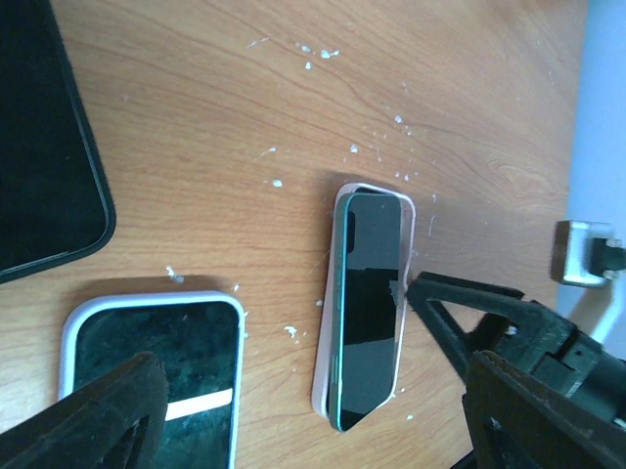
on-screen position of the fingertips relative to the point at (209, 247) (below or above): Below.
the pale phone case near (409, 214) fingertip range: 21.2 cm.
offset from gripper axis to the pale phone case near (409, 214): Right by 7.1 cm / down by 3.4 cm.
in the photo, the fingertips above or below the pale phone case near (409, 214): Below.
